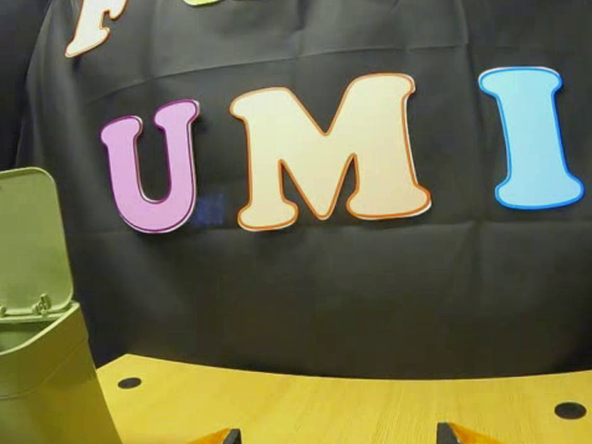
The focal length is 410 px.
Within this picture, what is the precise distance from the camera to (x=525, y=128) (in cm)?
62.2

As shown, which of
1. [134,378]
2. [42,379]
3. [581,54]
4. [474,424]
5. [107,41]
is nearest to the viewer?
[42,379]

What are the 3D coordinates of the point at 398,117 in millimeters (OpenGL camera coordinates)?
(178, 217, -696)

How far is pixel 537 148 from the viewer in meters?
0.616

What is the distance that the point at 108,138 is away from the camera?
888 mm

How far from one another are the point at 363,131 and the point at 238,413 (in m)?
0.601

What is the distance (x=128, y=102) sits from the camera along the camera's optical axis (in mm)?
884

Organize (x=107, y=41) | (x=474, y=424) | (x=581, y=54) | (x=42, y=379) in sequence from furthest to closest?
(x=107, y=41)
(x=581, y=54)
(x=474, y=424)
(x=42, y=379)

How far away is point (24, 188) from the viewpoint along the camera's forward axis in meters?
0.441

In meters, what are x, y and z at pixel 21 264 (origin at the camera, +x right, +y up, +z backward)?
(-0.362, -0.045, -0.447)

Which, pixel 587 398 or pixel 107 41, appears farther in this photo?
pixel 107 41

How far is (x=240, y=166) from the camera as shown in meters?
0.798

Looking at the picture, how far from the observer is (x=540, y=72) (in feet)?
2.000

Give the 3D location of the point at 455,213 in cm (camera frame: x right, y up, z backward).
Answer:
(27.2, 2.4, -66.5)

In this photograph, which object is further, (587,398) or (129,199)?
(129,199)

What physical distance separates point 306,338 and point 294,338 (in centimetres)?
2.6

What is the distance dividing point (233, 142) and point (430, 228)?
1.389ft

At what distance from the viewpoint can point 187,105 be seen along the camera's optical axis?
0.828m

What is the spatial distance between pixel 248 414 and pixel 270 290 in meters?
0.275

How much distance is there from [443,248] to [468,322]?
0.161m

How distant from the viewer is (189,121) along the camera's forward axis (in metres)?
0.827

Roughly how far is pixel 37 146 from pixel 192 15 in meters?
0.588
